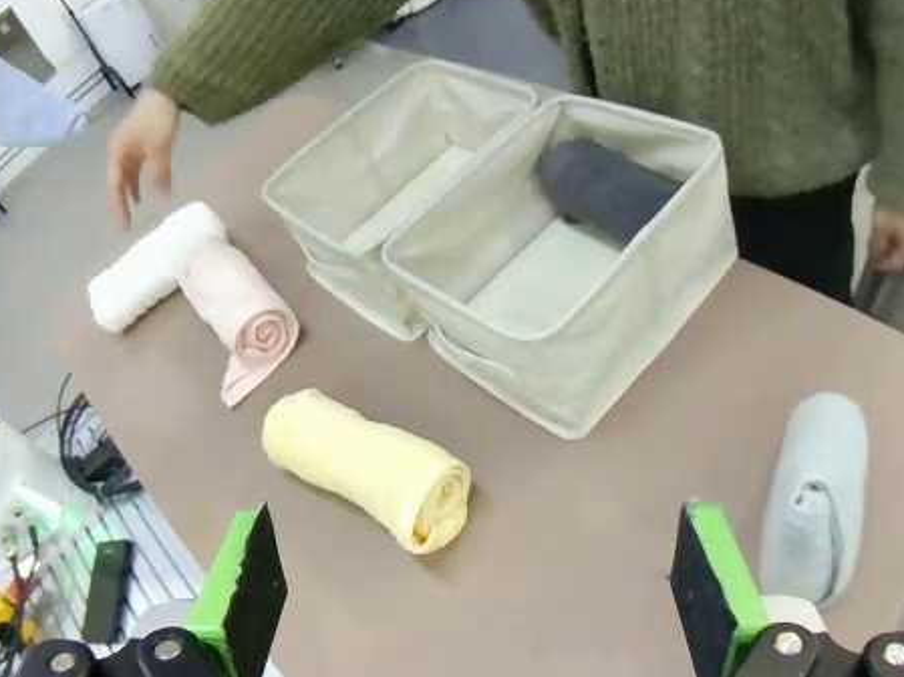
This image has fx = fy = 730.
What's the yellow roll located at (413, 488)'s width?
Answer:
0.075 meters.
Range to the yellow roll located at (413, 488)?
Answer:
0.574 meters.
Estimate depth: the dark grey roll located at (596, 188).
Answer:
0.723 meters.
